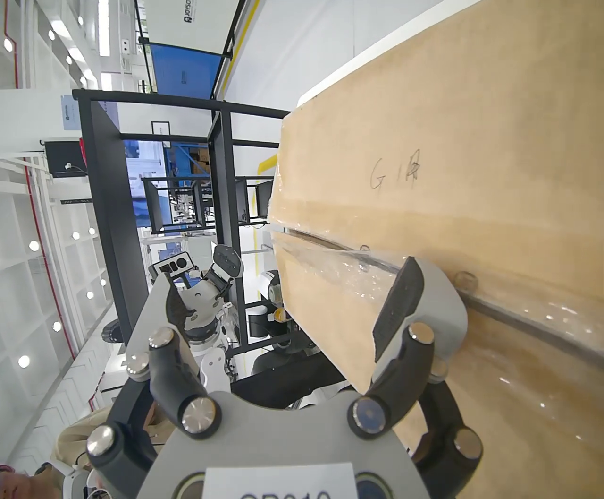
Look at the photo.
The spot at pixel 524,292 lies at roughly 6.8 centimeters from the camera.
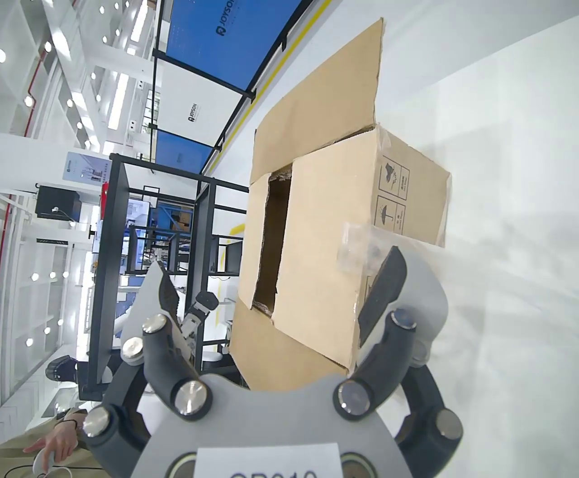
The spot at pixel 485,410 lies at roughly 21.6 centimeters from the camera.
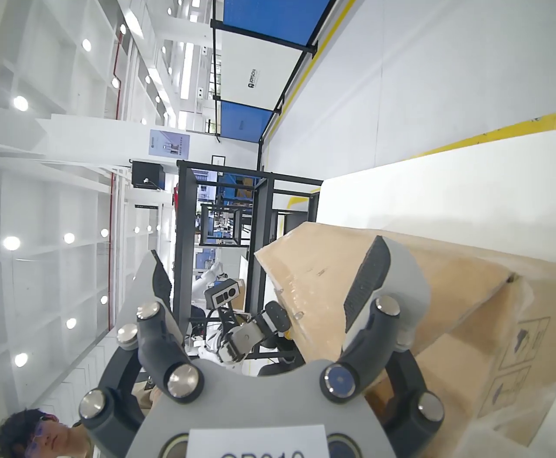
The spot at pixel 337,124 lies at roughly 174.8 centimeters from the camera.
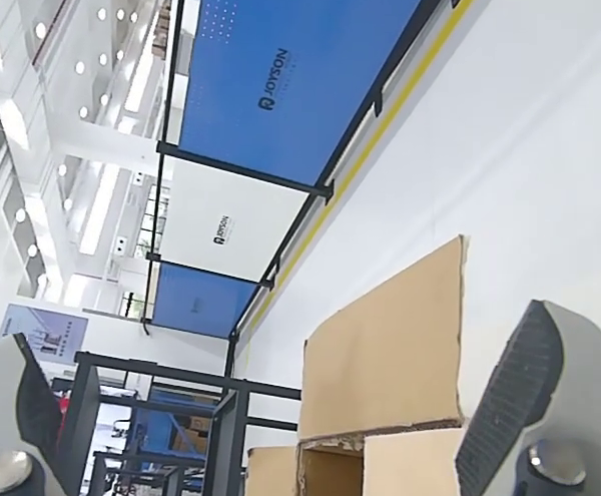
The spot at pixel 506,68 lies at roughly 166.7 centimeters from the camera.
